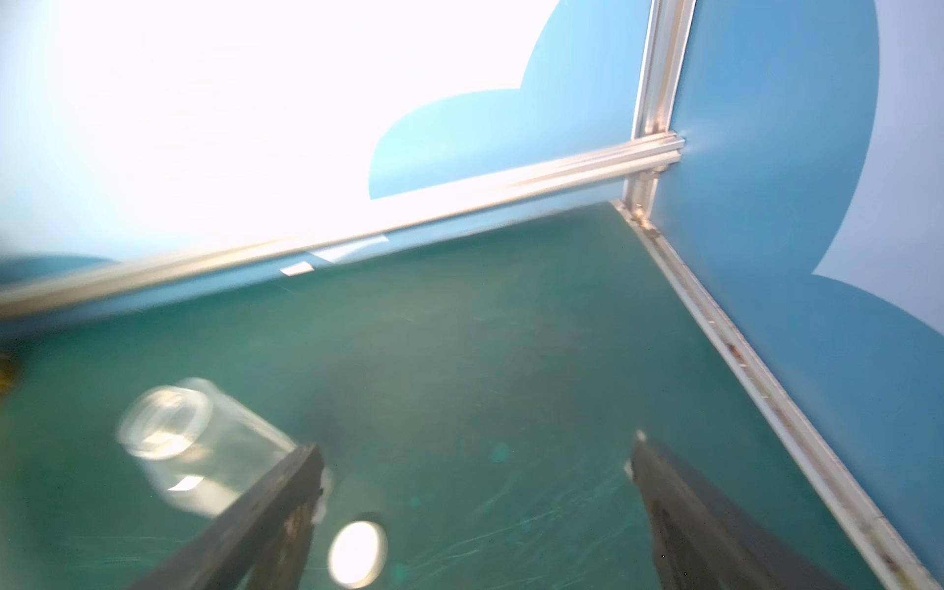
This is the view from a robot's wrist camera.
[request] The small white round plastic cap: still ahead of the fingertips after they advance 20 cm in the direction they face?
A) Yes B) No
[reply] B
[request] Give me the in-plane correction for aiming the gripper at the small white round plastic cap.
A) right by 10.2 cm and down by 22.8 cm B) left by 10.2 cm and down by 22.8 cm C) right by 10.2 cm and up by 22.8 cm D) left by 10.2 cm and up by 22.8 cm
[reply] B
